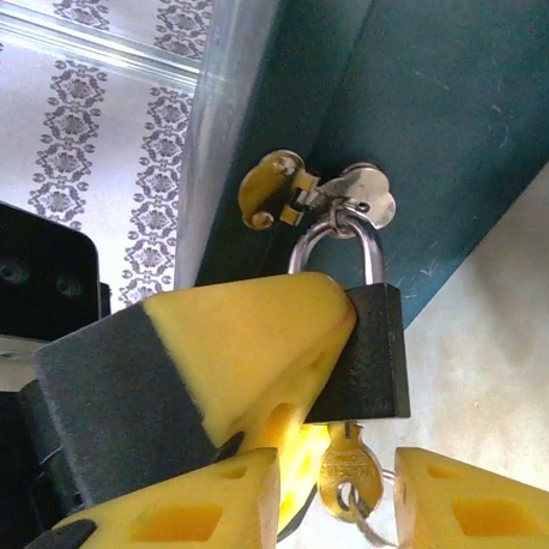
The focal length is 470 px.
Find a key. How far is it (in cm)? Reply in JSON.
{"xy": [349, 468], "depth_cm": 9.6}
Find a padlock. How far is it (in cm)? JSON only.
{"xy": [367, 386], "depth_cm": 9.7}
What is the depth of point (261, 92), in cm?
8.3
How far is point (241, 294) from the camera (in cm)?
9.5
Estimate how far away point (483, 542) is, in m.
0.059
